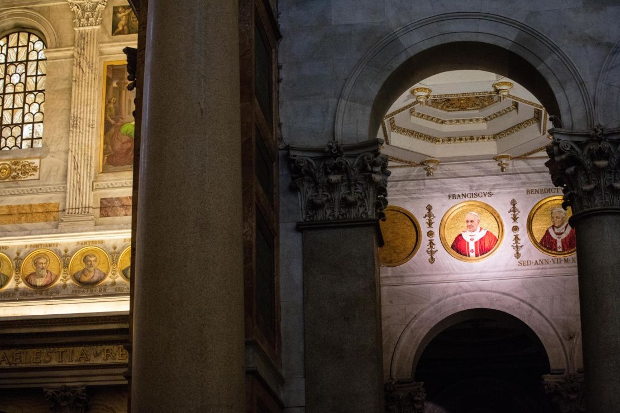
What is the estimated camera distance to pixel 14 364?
1881cm

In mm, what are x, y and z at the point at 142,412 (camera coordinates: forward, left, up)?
(6738, 1112, -1372)

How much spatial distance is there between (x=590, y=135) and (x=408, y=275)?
9103 mm

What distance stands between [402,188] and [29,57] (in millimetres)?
8204

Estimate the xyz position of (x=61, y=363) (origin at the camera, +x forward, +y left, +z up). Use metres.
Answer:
(18.64, 4.57, -2.89)

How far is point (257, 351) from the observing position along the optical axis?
385 inches

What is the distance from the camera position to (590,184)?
1152cm

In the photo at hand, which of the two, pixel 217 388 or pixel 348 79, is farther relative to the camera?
pixel 348 79

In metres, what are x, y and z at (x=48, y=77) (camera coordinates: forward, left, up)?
(20.64, 5.32, 2.63)

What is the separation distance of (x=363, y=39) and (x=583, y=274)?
3940 mm

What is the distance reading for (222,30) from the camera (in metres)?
7.79

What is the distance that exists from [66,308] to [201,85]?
41.3ft

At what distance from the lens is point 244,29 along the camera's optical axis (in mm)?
10984

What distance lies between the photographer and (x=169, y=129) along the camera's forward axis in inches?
289

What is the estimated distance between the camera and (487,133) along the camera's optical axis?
69.8 ft

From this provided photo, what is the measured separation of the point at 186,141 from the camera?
728 centimetres

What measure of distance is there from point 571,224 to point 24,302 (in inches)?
450

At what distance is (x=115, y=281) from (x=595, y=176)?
10536 mm

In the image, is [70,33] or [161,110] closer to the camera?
[161,110]

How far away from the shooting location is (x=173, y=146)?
23.9 feet

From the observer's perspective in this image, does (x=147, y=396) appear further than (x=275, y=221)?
No

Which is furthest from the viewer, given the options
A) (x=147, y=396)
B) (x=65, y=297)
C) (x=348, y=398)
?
(x=65, y=297)

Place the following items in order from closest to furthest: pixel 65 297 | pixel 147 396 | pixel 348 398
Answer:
1. pixel 147 396
2. pixel 348 398
3. pixel 65 297
